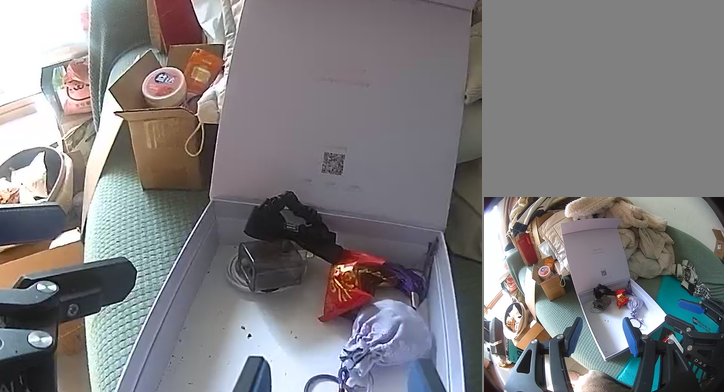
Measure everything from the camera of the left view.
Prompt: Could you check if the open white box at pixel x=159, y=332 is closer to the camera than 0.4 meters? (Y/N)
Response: Y

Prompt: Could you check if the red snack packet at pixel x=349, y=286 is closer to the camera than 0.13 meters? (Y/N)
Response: N

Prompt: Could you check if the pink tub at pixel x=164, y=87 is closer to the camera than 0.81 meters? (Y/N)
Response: Y

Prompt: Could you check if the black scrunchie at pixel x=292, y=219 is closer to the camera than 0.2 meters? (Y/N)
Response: N

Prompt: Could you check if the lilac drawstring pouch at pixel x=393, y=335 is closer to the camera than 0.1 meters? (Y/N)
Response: N

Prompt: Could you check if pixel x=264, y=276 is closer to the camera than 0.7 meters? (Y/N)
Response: Y

